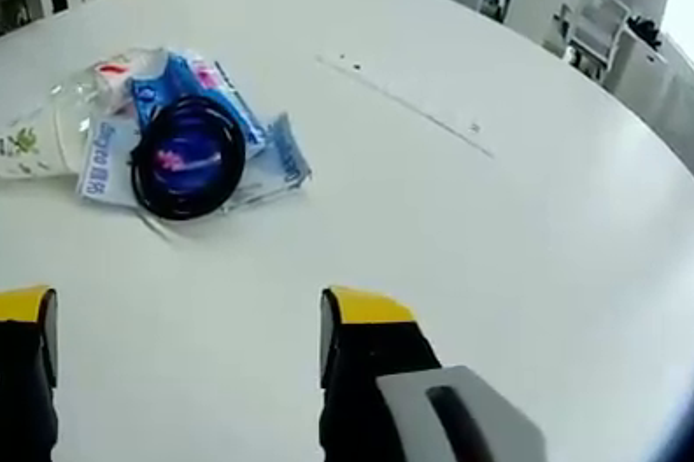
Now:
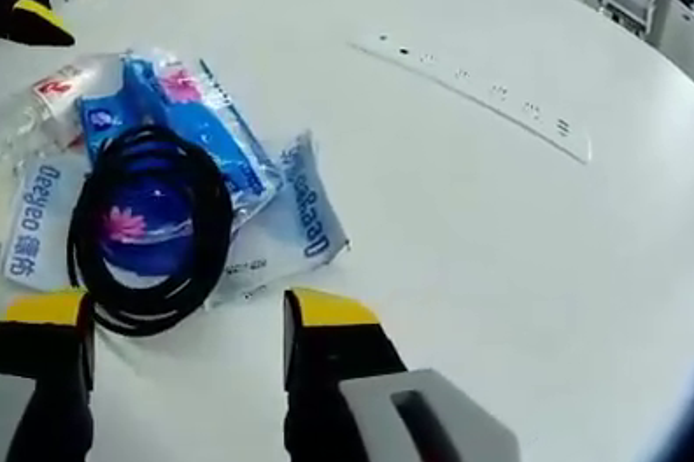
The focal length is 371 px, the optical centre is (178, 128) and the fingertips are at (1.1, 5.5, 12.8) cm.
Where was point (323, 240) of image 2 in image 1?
[296, 172]
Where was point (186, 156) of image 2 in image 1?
[217, 117]
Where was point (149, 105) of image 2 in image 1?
[185, 87]
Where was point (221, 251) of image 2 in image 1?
[236, 175]
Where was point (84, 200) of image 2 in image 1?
[144, 144]
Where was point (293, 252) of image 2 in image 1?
[277, 179]
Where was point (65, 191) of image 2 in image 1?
[122, 140]
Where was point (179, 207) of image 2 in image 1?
[212, 147]
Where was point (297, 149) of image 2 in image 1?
[278, 122]
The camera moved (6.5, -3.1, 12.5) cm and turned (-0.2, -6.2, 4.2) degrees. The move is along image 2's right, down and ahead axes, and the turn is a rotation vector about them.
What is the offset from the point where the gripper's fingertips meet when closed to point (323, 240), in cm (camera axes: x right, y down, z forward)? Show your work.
In image 1: (296, 172)
Lens distortion: too large to triangulate
Estimated depth ≈ 17.8 cm
Right of the camera ≈ 7.6 cm
Down from the camera ≈ 5.9 cm
From the fingertips = (right, down, depth) − fingertips = (7.6, 5.9, 17.8) − (1.1, 5.5, 12.8) = (6.5, 0.4, 5.0) cm
Between the fingers? no
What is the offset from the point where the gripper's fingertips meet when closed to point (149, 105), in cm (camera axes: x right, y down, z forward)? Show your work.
In image 1: (185, 87)
Lens distortion: small
With the camera's turn undone = (185, 87) rotated by (0.2, 6.2, -4.2) degrees = (222, 83)
Shift in x = 222 − 149 = 73 px
Pixels from centre = 222 − 178 = 44 px
Depth = (focal length × move right − pixels from centre × move ahead) ÷ shift = (371 × 6.5 − 44 × 12.5) ÷ 73 = (2411.5 − 550) ÷ 73 = 1861.5 ÷ 73 = 25.5 cm
Right of the camera = (x − centre x) × depth ÷ focal length = (149 − 178) × 25.5 ÷ 371 = -2.0 cm
Down from the camera = (y − centre y) × depth ÷ focal length = (105 − 128) × 25.5 ÷ 371 = -1.6 cm
From the fingertips = (right, down, depth) − fingertips = (-2.0, -1.6, 25.5) − (1.1, 5.5, 12.8) = (-3.1, -7.1, 12.7) cm
Between the fingers? no
